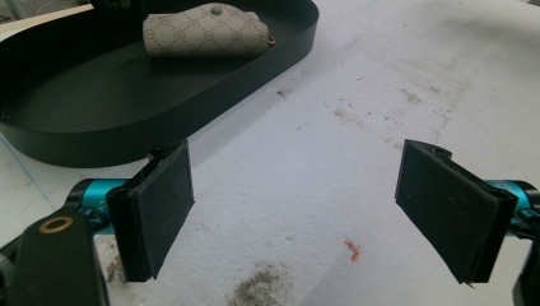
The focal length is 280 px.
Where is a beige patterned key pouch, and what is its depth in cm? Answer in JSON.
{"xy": [213, 29], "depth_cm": 24.0}
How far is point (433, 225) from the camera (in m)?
0.086
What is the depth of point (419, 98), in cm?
24.5
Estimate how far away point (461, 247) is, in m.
0.074
